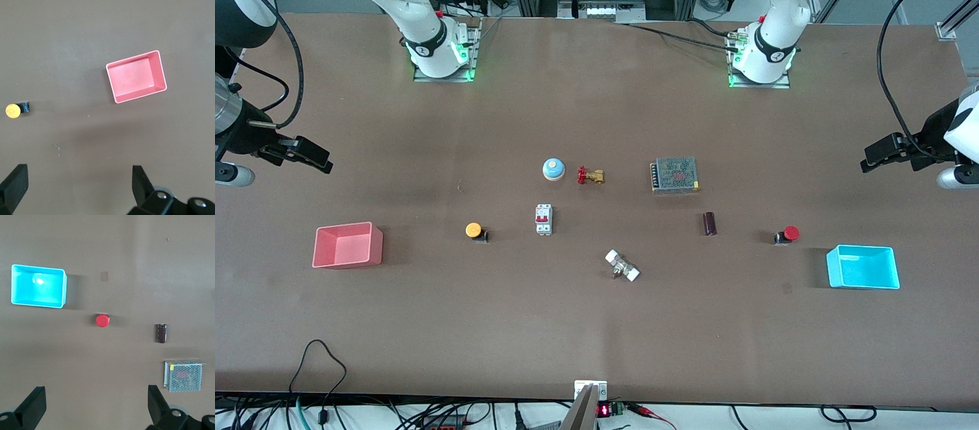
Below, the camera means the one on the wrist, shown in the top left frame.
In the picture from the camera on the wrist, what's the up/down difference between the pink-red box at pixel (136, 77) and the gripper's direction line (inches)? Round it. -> up: 4
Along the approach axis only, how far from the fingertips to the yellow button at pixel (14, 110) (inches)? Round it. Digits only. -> 12
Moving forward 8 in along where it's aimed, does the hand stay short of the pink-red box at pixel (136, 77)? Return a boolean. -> true
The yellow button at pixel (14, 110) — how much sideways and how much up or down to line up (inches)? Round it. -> left: 8; up: 0
